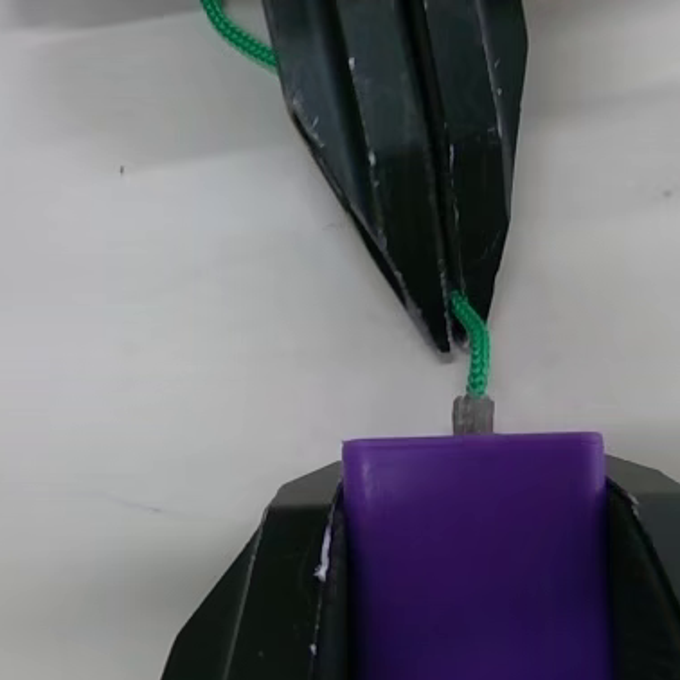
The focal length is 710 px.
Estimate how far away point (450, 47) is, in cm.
9.0
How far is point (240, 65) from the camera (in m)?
0.12
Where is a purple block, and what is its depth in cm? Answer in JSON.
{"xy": [479, 601], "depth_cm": 7.7}
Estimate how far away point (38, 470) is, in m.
0.10
